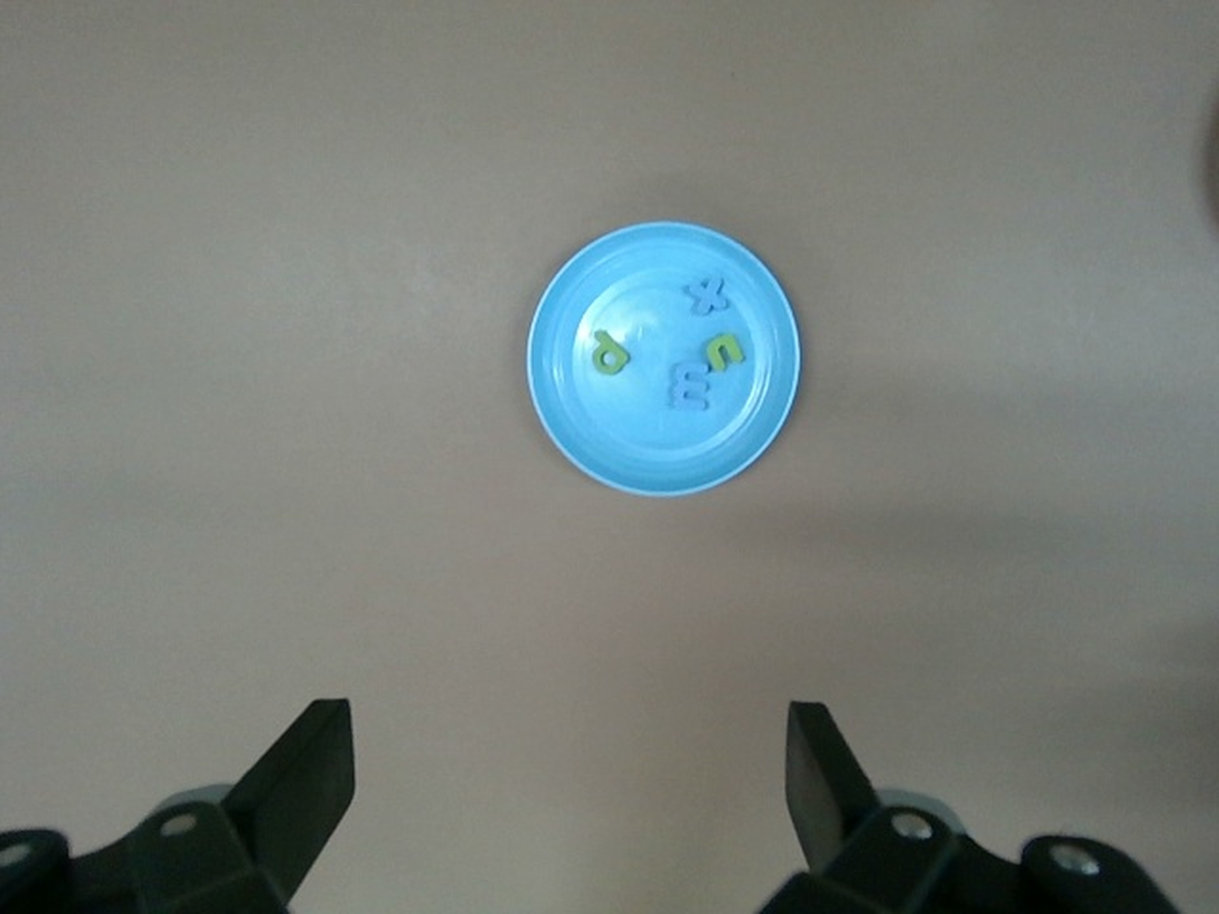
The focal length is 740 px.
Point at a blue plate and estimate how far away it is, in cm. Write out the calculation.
Pixel: (661, 334)
Opposite edges: (528, 358), (799, 358)
Span in the image = 799 - 528 = 271 px
True span ≈ 19.9 cm
Distance from the camera = focal length · true span / span in the image = 740 · 19.9 / 271 = 54.3 cm
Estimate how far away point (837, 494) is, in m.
0.573
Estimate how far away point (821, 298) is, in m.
0.551
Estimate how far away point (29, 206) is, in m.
0.584
